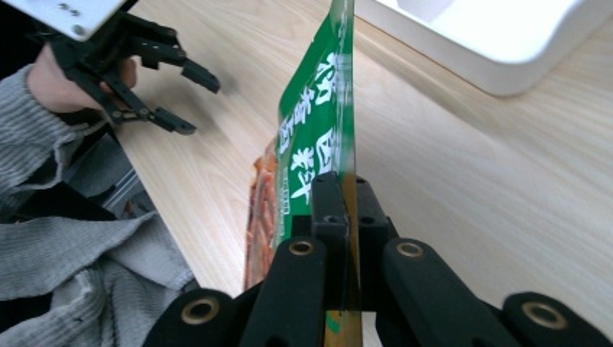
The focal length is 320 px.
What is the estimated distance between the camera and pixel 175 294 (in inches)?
14.43

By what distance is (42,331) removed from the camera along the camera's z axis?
0.935 feet

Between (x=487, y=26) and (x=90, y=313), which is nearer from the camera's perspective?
(x=487, y=26)

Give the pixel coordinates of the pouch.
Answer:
(318, 123)

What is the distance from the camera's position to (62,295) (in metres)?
0.332

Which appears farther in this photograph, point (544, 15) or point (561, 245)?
point (544, 15)

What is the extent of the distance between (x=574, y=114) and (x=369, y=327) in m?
0.201

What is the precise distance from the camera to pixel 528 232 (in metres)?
0.198

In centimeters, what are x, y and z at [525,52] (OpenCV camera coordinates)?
(16.9, -9.3, 24.1)

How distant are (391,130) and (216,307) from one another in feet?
0.755

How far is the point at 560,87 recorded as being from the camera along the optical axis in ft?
0.731

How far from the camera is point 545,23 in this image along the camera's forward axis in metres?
0.243

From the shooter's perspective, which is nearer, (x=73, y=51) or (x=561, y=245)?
(x=561, y=245)

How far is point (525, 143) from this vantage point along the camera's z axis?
0.218m

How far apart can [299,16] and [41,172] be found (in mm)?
377

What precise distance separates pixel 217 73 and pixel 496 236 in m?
0.331

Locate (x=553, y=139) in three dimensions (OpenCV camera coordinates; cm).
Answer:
(16.8, -2.3, 21.2)

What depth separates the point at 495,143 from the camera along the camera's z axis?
225 mm
